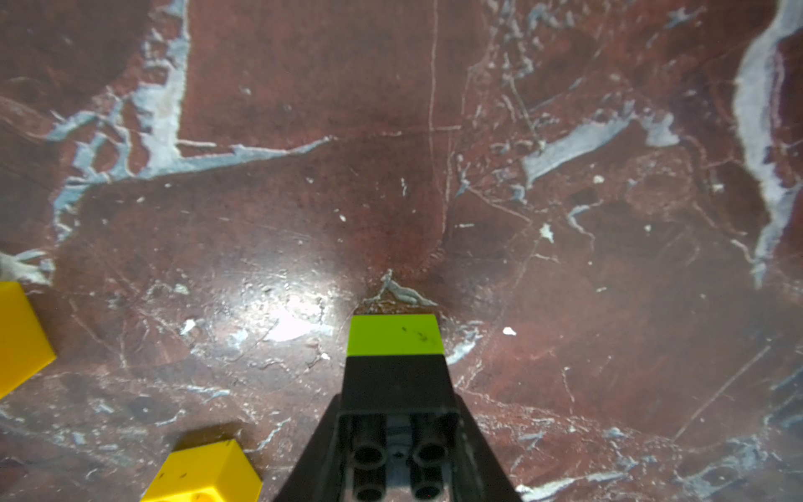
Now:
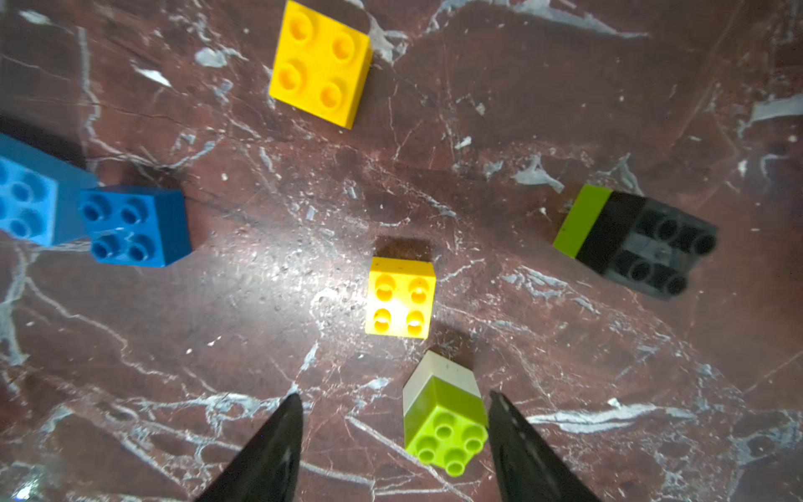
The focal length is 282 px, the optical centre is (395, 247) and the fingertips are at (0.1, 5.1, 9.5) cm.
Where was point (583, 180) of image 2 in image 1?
[350, 314]
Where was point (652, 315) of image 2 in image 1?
[518, 406]
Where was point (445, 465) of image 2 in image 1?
out of view
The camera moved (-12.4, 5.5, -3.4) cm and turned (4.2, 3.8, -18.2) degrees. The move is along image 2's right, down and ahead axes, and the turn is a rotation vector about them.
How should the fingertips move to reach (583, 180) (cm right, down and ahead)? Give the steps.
Match in image 1: (350, 314)
Lens distortion: small
With the camera's turn undone = (350, 314) rotated by (-4.2, -3.8, 18.2) degrees = (307, 316)
Parallax in x = 307 - 583 = -276 px
Pixels from centre = 307 - 395 = -88 px
Depth = (focal length × move right - pixels from centre × move ahead) / parallax = (282 × (-12.4) - (-88) × (-3.4)) / (-276) = (-3496.8 - 299.2) / (-276) = -3796 / (-276) = 13.8 cm
Right of the camera ≈ 9.2 cm
Down from the camera ≈ -3.0 cm
From the fingertips = (right, down, depth) - fingertips = (9.2, -3.0, 13.8) - (0.1, 5.1, 9.5) = (9.1, -8.1, 4.3) cm
Between the fingers? no
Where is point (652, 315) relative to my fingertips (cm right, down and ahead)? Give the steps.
Match in image 1: (518, 406)
Lens distortion: small
With the camera's turn undone = (518, 406) rotated by (-4.2, -3.8, 18.2) degrees = (442, 460)
Parallax in x = 442 - 652 = -210 px
Pixels from centre = 442 - 395 = 47 px
Depth = (focal length × move right - pixels from centre × move ahead) / parallax = (282 × (-12.4) - 47 × (-3.4)) / (-210) = (-3496.8 - (-159.8)) / (-210) = -3337 / (-210) = 15.9 cm
Right of the camera ≈ 14.5 cm
Down from the camera ≈ 3.6 cm
From the fingertips = (right, down, depth) - fingertips = (14.5, 3.6, 15.9) - (0.1, 5.1, 9.5) = (14.4, -1.5, 6.4) cm
Between the fingers? no
